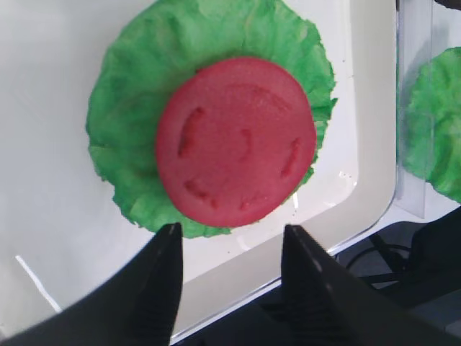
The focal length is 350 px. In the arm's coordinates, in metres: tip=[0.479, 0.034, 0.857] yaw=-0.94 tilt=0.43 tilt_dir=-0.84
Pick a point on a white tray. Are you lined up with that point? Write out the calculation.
White tray: pixel (57, 144)
Going straight down, the gripper lands at: (192, 190)
Error right in the image ≈ -0.052 m
Error up in the image ≈ 0.019 m
Image right, in the arm's axes = (cos(yaw), sin(yaw)) = (cos(-0.94), sin(-0.94)) = (0.590, -0.808)
Image up, in the arm's axes = (-sin(yaw), cos(yaw)) = (0.808, 0.590)
Move = error right · image right + error up · image up = -0.052 · (0.590, -0.808) + 0.019 · (0.808, 0.590) = (-0.015, 0.053) m
New position = tip + move = (0.479, 0.034) + (-0.015, 0.053) = (0.464, 0.087) m
Length of the move = √((-0.015)² + 0.053²) = 0.055 m
Lined up (within 0.02 m)? 0.055 ≥ 0.02, so no
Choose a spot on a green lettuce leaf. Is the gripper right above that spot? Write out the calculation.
Green lettuce leaf: pixel (136, 94)
Going straight down, the gripper lands at: (192, 190)
Error right in the image ≈ -0.020 m
Error up in the image ≈ 0.043 m
Image right, in the arm's axes = (cos(yaw), sin(yaw)) = (cos(-0.94), sin(-0.94)) = (0.590, -0.808)
Image up, in the arm's axes = (-sin(yaw), cos(yaw)) = (0.808, 0.590)
Move = error right · image right + error up · image up = -0.020 · (0.590, -0.808) + 0.043 · (0.808, 0.590) = (0.023, 0.042) m
New position = tip + move = (0.479, 0.034) + (0.023, 0.042) = (0.502, 0.076) m
Length of the move = √(0.023² + 0.042²) = 0.048 m
Lined up (within 0.02 m)? 0.048 ≥ 0.02, so no
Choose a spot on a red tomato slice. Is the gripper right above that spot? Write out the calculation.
Red tomato slice: pixel (237, 140)
Going straight down, the gripper lands at: (192, 190)
Error right in the image ≈ 0.020 m
Error up in the image ≈ 0.021 m
Image right, in the arm's axes = (cos(yaw), sin(yaw)) = (cos(-0.94), sin(-0.94)) = (0.590, -0.808)
Image up, in the arm's axes = (-sin(yaw), cos(yaw)) = (0.808, 0.590)
Move = error right · image right + error up · image up = 0.020 · (0.590, -0.808) + 0.021 · (0.808, 0.590) = (0.029, -0.004) m
New position = tip + move = (0.479, 0.034) + (0.029, -0.004) = (0.508, 0.030) m
Length of the move = √(0.029² + (-0.004)²) = 0.029 m
Lined up (within 0.02 m)? 0.029 ≥ 0.02, so no
